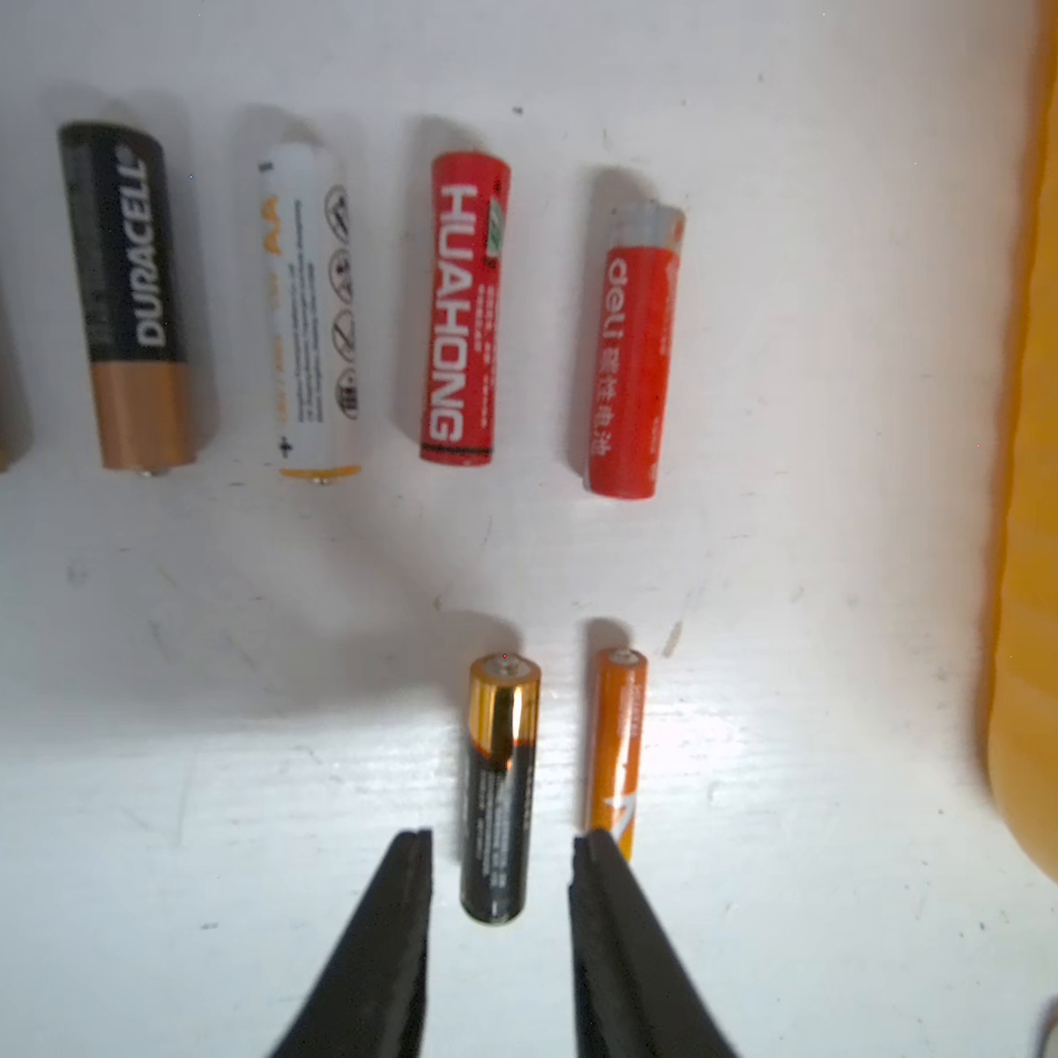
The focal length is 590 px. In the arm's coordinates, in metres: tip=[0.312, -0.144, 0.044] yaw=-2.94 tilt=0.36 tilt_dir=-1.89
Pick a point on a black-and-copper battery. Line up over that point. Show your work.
Black-and-copper battery: pixel (499, 786)
Spot straight below the gripper: (491, 788)
Offset right in the picture: about 0.001 m
Offset up in the picture: about 0.001 m
Picture right, in the arm's axes = (cos(yaw), sin(yaw)) = (cos(-2.94), sin(-2.94)) = (-0.980, -0.200)
Picture up, in the arm's axes = (-sin(yaw), cos(yaw)) = (0.200, -0.980)
Move = offset right * picture right + offset up * picture up = 0.001 * (-0.980, -0.200) + 0.001 * (0.200, -0.980) = (-0.001, -0.001) m
Goal = tip + move = (0.312, -0.144) + (-0.001, -0.001) = (0.311, -0.145) m
Distance to move = sqrt((-0.001)^2 + (-0.001)^2) = 0.001 m
Lined up before the move (within 0.02 m)? 0.001 < 0.02, so yes
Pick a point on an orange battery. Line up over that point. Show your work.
Orange battery: pixel (618, 742)
Spot straight below the gripper: (491, 788)
Offset right in the picture: about 0.026 m
Offset up in the picture: about 0.005 m
Picture right, in the arm's axes = (cos(yaw), sin(yaw)) = (cos(-2.94), sin(-2.94)) = (-0.980, -0.200)
Picture up, in the arm's axes = (-sin(yaw), cos(yaw)) = (0.200, -0.980)
Move = offset right * picture right + offset up * picture up = 0.026 * (-0.980, -0.200) + 0.005 * (0.200, -0.980) = (-0.024, -0.010) m
Goal = tip + move = (0.312, -0.144) + (-0.024, -0.010) = (0.288, -0.154) m
Distance to move = sqrt((-0.024)^2 + (-0.010)^2) = 0.026 m
Lined up before the move (within 0.02 m)? 0.026 >= 0.02, so no
